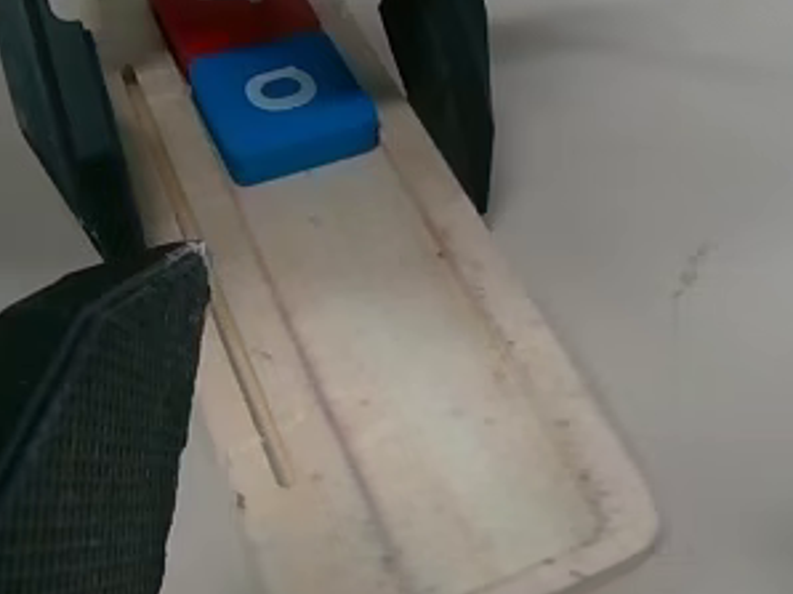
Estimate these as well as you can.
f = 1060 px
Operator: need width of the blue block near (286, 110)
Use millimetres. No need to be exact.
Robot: 31mm.
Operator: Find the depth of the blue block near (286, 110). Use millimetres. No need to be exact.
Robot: 214mm.
